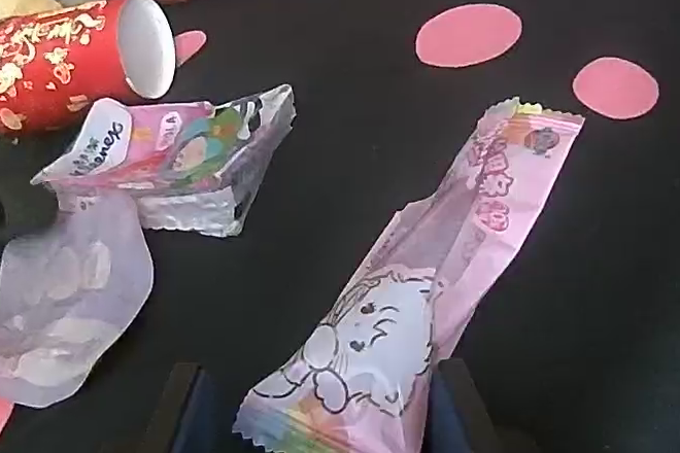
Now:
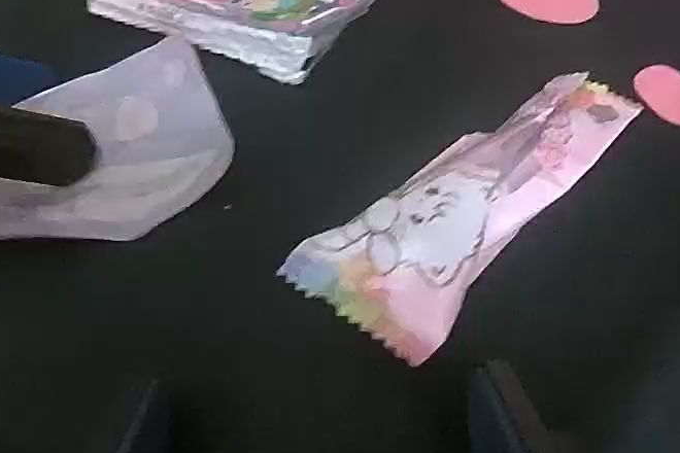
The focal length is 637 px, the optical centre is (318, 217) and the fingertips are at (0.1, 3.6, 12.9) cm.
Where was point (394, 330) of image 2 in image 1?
out of view
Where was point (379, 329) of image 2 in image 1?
out of view
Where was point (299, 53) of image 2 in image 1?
[225, 205]
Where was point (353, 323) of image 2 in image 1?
out of view
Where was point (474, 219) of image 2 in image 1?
[419, 330]
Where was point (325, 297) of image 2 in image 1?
[283, 451]
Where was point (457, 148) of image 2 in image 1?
[389, 238]
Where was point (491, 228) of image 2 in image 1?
[442, 327]
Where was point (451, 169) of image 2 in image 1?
[384, 275]
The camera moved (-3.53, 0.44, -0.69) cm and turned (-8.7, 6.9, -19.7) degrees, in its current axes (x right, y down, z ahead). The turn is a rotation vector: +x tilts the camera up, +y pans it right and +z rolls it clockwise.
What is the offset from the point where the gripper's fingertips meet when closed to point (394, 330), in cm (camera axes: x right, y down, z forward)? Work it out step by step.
Match in image 1: out of view, so can't triangulate
Depth: about 12.5 cm
Right of the camera = (x - centre x) * depth / focal length = (394 - 318) * 12.5 / 637 = 1.5 cm
Down from the camera = (y - centre y) * depth / focal length = (330 - 217) * 12.5 / 637 = 2.2 cm
Offset = (right, down, depth) - fingertips = (1.5, 2.2, 12.5) - (0.1, 3.6, 12.9) = (1.4, -1.4, -0.4) cm
Between the fingers? maybe
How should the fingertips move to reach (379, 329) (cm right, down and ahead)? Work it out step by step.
Match in image 1: out of view, so can't triangulate
Depth: about 12.6 cm
Right of the camera = (x - centre x) * depth / focal length = (379 - 318) * 12.6 / 637 = 1.2 cm
Down from the camera = (y - centre y) * depth / focal length = (329 - 217) * 12.6 / 637 = 2.2 cm
Offset = (right, down, depth) - fingertips = (1.2, 2.2, 12.6) - (0.1, 3.6, 12.9) = (1.1, -1.4, -0.3) cm
Between the fingers? maybe
